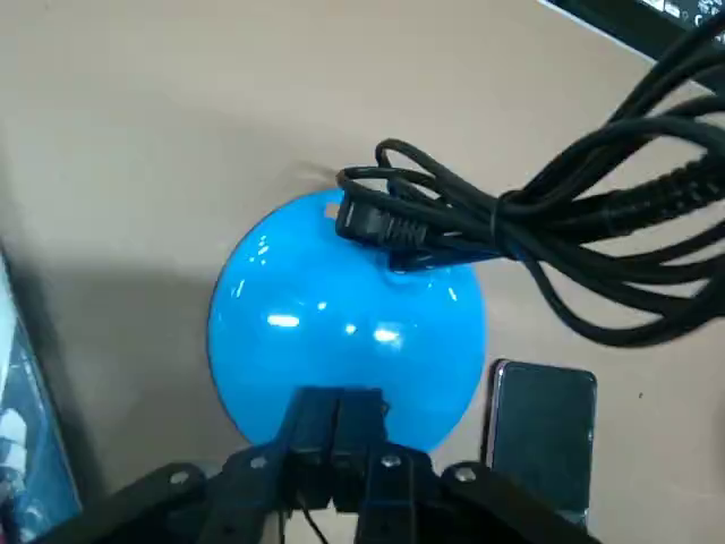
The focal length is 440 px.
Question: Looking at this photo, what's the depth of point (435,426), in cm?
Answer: 21.9

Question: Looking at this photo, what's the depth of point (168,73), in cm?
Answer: 19.2

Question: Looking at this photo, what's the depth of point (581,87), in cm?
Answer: 28.8

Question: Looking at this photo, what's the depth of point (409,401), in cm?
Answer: 21.5

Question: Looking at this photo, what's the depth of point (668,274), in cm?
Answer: 8.6

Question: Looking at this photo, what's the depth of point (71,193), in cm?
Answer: 17.5

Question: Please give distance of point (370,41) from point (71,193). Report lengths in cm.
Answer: 16.2

